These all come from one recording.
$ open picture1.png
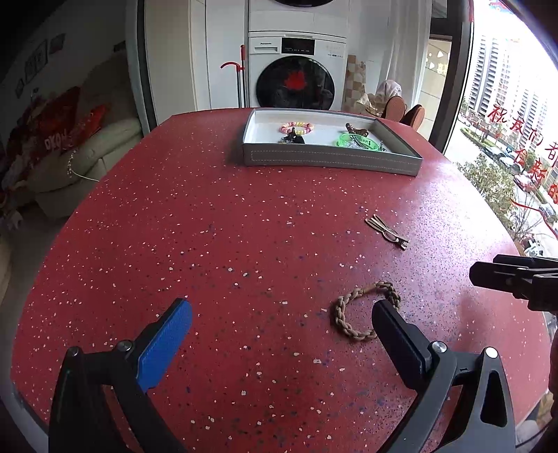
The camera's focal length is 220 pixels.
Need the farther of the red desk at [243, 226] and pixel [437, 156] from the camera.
pixel [437, 156]

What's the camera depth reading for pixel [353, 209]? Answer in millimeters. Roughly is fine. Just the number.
240

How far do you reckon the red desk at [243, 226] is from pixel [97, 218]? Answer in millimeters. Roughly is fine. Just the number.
231

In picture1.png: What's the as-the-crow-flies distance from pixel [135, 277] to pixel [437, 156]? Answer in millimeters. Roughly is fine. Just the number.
611

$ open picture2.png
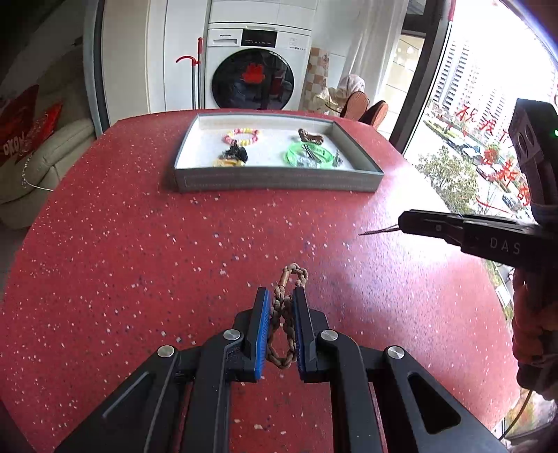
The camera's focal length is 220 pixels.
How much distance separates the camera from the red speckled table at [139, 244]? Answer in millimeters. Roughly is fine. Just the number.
192

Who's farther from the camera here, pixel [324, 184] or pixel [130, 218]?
pixel [324, 184]

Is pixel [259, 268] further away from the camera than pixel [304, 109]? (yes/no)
No

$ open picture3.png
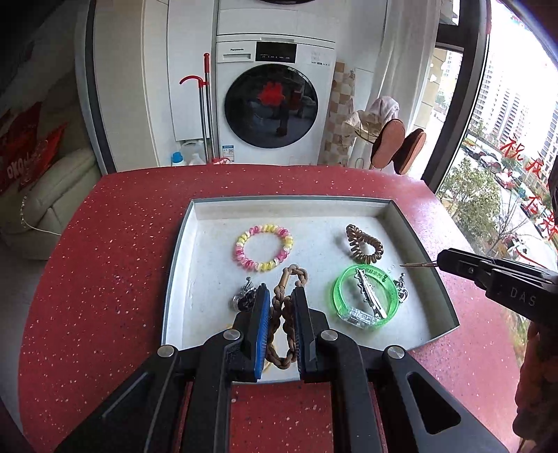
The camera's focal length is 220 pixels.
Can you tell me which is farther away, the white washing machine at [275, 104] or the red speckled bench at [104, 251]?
white washing machine

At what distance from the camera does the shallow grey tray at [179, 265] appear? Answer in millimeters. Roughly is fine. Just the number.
204

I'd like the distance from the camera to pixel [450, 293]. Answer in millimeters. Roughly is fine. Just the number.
228

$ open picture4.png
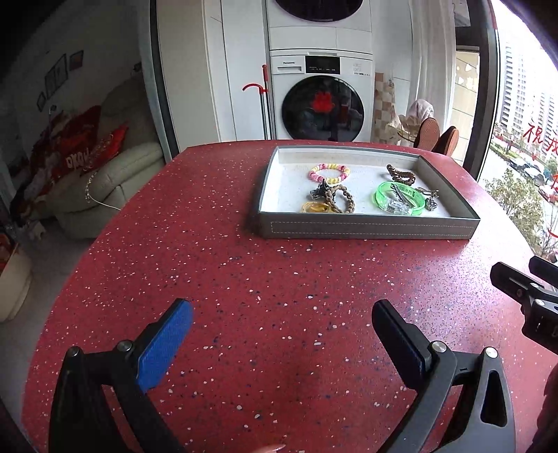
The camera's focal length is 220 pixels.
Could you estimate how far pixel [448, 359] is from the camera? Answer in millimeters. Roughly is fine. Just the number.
52

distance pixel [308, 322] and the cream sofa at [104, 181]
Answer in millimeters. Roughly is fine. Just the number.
1042

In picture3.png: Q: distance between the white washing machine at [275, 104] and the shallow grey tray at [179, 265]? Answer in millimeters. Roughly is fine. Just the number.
1053

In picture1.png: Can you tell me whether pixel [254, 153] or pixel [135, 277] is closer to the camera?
pixel [135, 277]

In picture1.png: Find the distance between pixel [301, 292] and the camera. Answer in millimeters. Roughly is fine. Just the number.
169

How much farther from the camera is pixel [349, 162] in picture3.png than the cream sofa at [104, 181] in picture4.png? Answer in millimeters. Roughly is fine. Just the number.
575

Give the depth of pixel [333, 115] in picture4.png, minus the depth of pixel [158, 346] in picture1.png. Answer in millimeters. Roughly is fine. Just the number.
1029

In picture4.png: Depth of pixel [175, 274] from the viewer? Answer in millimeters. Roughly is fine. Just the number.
211

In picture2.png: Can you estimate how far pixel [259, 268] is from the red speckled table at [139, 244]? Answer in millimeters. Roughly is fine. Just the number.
132

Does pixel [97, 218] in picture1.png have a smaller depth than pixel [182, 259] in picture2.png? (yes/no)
No

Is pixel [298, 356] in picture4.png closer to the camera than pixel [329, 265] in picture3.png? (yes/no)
Yes

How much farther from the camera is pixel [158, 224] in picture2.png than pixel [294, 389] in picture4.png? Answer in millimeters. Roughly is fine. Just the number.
86

